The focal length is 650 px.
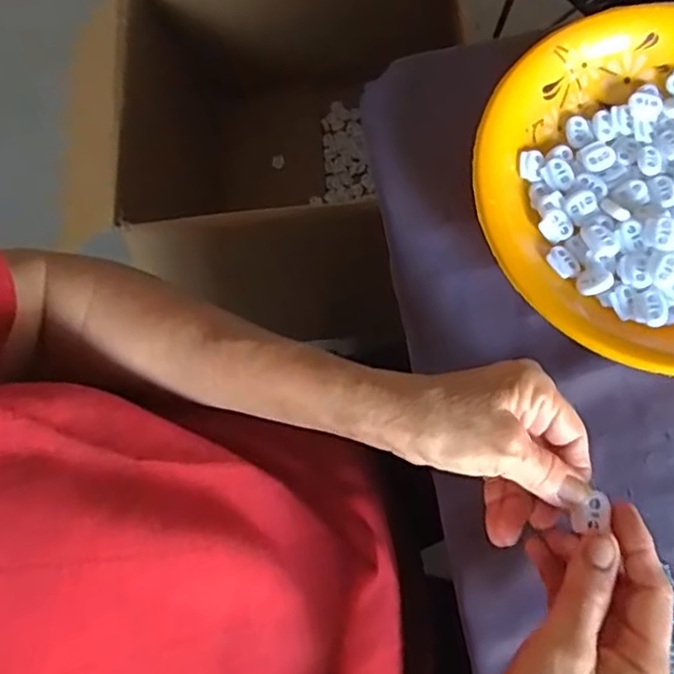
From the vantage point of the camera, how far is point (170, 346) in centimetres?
35.9

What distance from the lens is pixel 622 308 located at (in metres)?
0.37

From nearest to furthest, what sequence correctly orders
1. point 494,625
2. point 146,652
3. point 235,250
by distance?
point 146,652, point 494,625, point 235,250

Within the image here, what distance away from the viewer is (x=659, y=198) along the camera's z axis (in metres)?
0.38

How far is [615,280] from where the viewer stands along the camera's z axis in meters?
0.37

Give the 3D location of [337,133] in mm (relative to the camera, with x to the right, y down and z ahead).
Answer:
(5, -339, 1036)

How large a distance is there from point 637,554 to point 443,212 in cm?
22.8

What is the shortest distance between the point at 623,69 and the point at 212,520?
37.2 cm

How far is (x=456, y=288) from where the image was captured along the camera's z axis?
410 millimetres

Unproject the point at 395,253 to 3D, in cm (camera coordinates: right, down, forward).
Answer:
(4.1, -5.8, 42.4)

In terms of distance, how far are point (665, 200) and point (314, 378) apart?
246 mm

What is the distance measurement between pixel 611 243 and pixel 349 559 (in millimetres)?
235

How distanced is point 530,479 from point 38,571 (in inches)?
7.91

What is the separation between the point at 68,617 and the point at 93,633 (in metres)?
0.01

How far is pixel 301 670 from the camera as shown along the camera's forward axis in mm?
337

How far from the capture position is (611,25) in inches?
15.36

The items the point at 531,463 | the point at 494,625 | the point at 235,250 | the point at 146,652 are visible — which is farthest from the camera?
the point at 235,250

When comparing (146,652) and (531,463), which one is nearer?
(146,652)

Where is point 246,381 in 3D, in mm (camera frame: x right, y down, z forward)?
(-43, 19, 348)

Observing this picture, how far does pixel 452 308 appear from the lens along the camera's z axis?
1.347ft

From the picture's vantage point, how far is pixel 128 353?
0.37 meters

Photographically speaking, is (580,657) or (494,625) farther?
(494,625)

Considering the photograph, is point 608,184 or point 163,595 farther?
point 608,184
